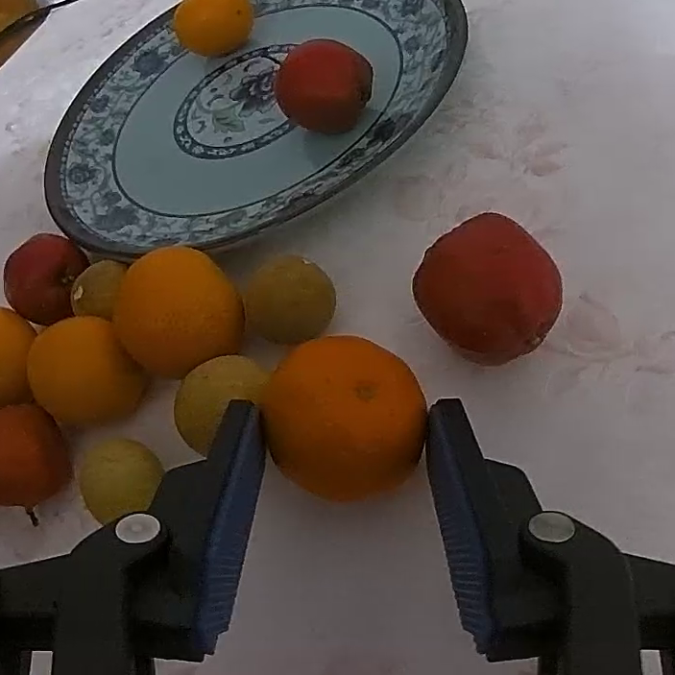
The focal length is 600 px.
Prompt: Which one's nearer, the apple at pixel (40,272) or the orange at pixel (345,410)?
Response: The orange

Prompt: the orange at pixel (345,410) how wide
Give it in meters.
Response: Around 0.033 meters

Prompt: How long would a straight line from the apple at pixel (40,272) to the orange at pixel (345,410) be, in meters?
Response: Around 0.118 meters

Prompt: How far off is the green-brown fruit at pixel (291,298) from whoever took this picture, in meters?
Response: Around 0.146 meters

